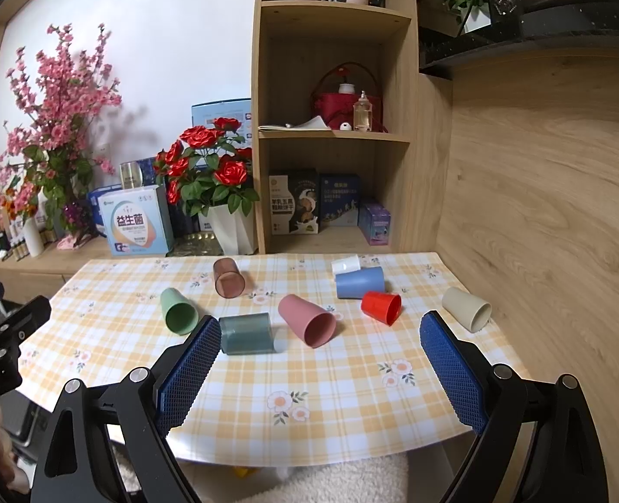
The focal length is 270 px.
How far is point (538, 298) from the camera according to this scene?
1.172 feet

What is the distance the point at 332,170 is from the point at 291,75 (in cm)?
41.1

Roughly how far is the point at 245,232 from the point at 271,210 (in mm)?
193

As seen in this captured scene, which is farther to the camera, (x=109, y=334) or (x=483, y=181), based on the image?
(x=483, y=181)

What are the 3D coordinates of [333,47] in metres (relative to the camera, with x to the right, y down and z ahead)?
(0.081, -0.754, 0.779)

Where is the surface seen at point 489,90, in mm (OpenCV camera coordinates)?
(411, -371, 428)

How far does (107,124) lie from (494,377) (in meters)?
1.427

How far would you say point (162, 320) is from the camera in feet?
1.686

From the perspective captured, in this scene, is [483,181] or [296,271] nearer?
[483,181]

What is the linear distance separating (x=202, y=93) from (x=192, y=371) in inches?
43.47

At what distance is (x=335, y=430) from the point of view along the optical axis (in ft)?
1.034

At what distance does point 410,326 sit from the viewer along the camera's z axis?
510 mm

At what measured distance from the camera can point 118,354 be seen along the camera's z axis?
407 millimetres

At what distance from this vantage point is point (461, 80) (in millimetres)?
524

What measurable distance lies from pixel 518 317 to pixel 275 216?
0.811m

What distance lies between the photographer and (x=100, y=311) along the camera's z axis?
0.512m

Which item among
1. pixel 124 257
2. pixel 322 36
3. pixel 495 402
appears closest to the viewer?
pixel 495 402

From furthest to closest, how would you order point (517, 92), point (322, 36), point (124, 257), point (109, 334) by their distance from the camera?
1. point (124, 257)
2. point (322, 36)
3. point (109, 334)
4. point (517, 92)

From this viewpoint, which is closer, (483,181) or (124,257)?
(483,181)

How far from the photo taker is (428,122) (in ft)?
2.060

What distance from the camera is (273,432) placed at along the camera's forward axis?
12.25 inches

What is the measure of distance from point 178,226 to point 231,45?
75.4 centimetres

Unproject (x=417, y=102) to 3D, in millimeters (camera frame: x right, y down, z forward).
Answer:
(291, -405, 604)
